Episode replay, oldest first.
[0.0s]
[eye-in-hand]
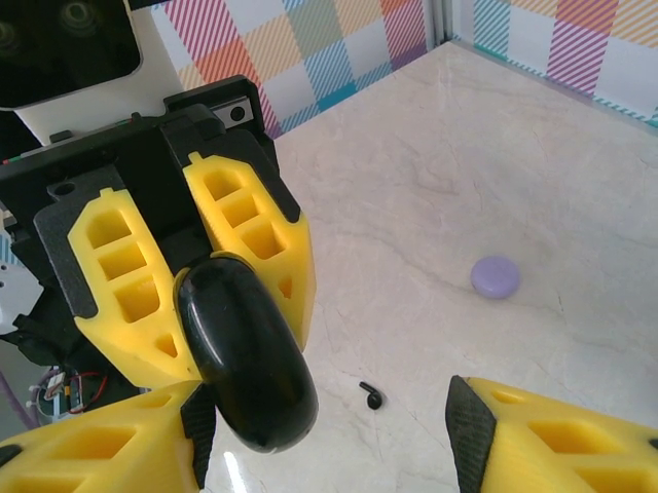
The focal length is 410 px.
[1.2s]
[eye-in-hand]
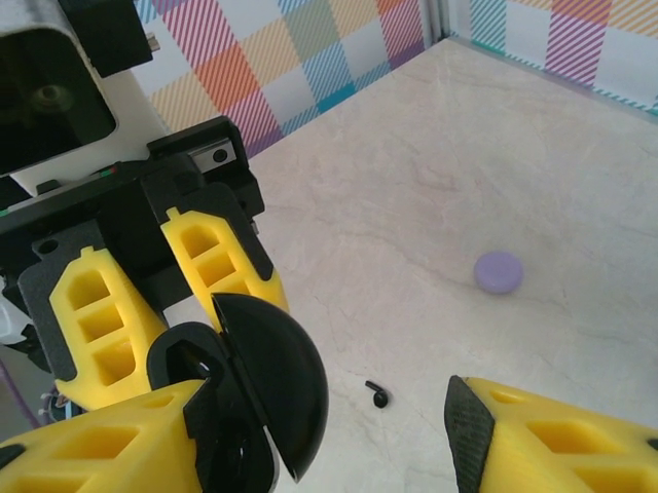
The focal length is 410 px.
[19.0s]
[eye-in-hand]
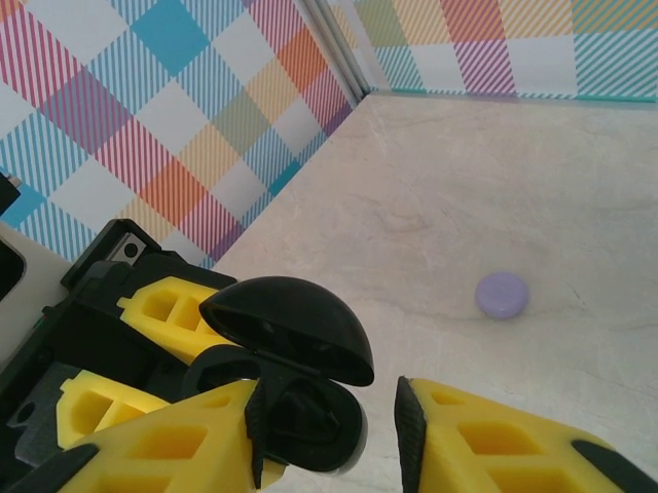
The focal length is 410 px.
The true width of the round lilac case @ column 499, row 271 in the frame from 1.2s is 5.1 cm.
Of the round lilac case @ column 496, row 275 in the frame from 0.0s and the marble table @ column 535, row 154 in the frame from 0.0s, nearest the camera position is the round lilac case.
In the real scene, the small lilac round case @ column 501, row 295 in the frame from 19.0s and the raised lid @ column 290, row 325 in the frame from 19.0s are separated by 36.4 cm, point to point.
